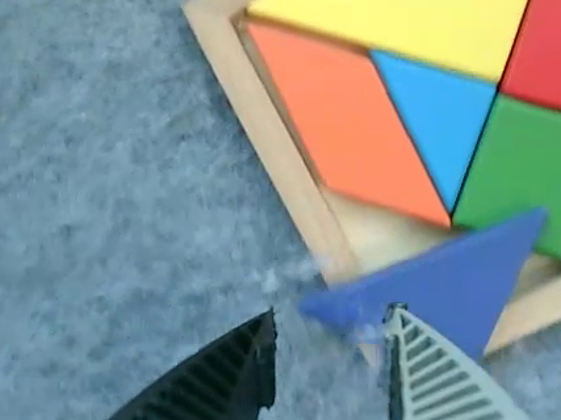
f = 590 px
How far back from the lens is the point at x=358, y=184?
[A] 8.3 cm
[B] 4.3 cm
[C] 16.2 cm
C

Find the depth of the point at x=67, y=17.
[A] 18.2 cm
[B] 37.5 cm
A

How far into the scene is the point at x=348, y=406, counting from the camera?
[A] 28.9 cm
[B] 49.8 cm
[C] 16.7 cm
C

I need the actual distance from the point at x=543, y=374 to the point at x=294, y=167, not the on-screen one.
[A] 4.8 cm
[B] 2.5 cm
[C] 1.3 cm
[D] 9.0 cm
D

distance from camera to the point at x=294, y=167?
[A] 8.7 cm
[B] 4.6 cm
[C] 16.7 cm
C

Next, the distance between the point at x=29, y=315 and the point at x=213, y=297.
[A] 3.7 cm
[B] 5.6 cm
B

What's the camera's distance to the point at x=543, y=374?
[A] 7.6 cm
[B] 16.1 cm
B

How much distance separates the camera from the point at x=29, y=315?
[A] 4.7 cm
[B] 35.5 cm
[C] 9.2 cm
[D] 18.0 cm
D

